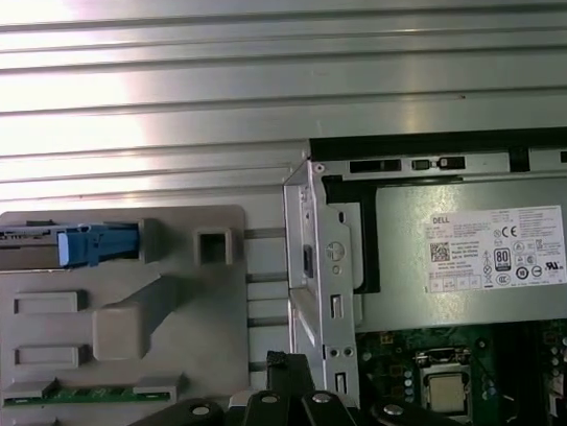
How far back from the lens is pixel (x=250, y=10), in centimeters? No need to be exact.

Approx. 38 cm.

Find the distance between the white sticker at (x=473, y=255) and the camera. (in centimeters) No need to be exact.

Approx. 22 cm.

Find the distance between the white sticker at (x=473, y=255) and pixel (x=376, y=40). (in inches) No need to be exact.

Approx. 10 in.

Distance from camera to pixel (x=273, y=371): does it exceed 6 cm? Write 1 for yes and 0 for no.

1

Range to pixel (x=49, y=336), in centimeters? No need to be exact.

Approx. 35 cm.

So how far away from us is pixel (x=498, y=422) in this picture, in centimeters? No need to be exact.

Approx. 37 cm.

